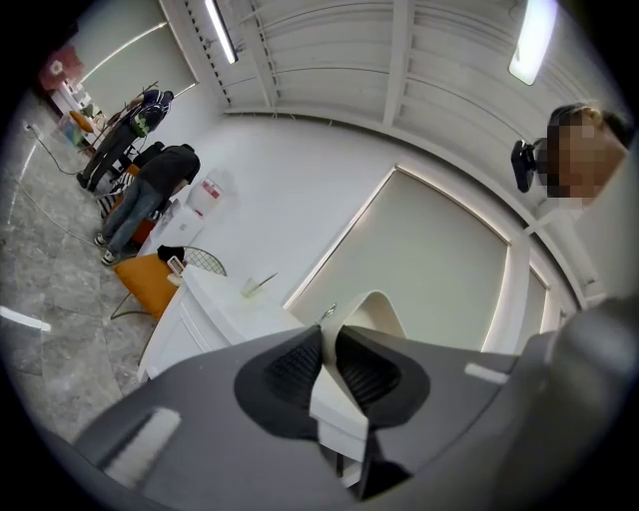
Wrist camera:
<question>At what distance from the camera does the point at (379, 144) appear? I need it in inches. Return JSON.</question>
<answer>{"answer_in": 52.6}</answer>
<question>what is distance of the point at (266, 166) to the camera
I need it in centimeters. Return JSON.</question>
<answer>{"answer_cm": 136.6}</answer>
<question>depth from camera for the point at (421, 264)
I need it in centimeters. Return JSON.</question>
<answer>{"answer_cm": 102.5}</answer>
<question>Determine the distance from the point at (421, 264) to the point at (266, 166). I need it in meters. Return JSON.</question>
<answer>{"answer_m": 1.694}</answer>
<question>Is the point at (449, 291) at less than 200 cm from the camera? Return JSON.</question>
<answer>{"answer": true}</answer>
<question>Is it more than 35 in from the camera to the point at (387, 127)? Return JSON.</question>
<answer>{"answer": true}</answer>
